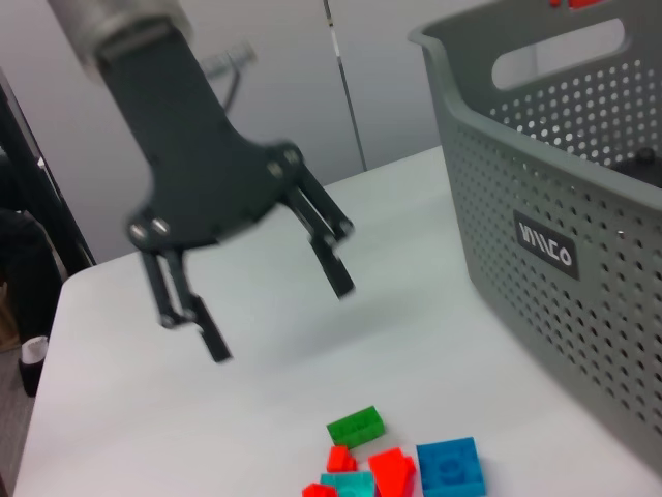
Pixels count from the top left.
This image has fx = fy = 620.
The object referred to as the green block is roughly 31mm long.
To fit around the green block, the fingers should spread 18mm.
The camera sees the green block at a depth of 370mm.
